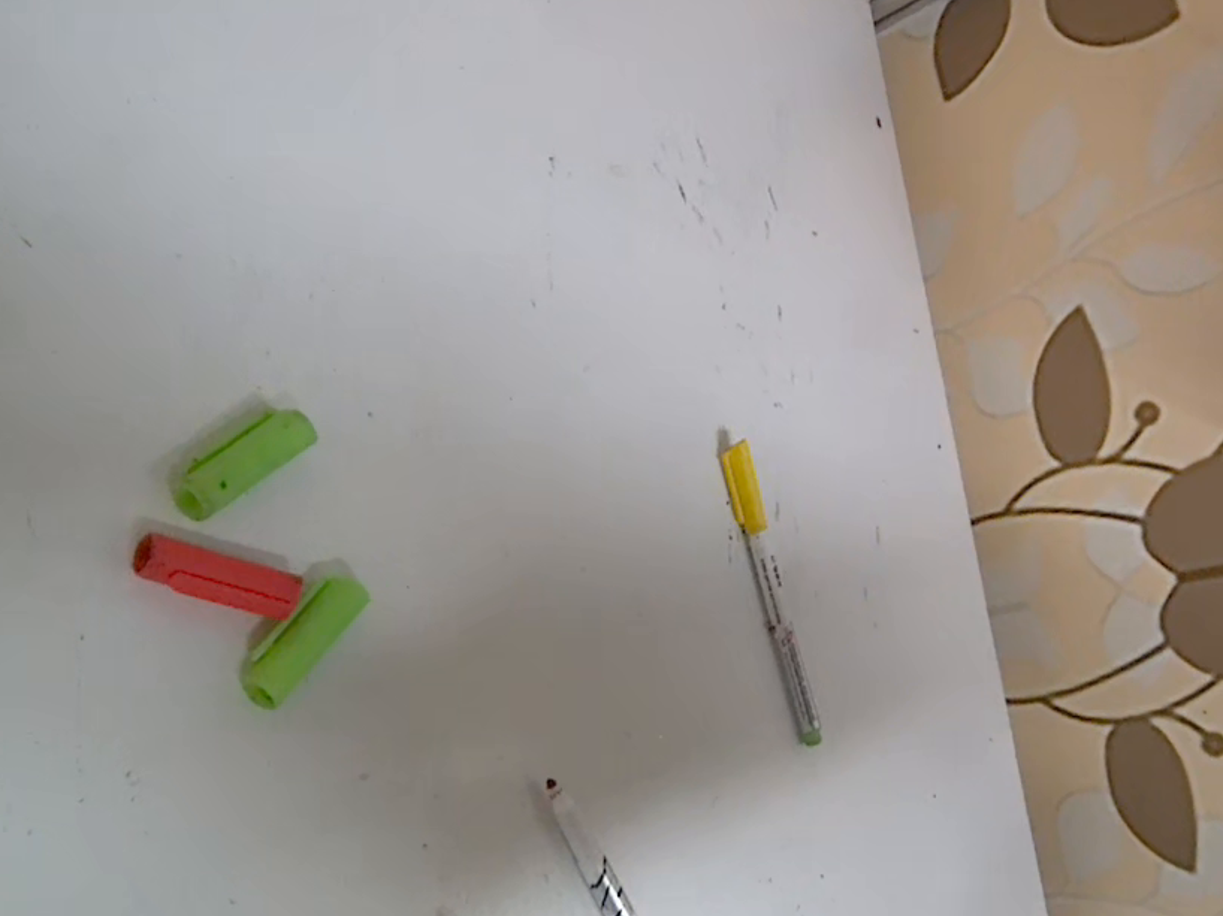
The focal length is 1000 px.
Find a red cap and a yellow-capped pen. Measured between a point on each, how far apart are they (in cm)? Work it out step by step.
Red cap: at (213, 579), depth ~ 25.1 cm
Yellow-capped pen: at (731, 459), depth ~ 46.1 cm
Gap in the image plane ~ 14.7 cm
Depth gap = 46.1 - 25.1 = 21.0 cm
Distance = sqrt(gap in the image plane**2 + depth gap**2) = sqrt(14.7**2 + 21.0**2) = 25.6 cm
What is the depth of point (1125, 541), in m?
0.731
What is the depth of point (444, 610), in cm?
31.8
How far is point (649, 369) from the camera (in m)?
0.431
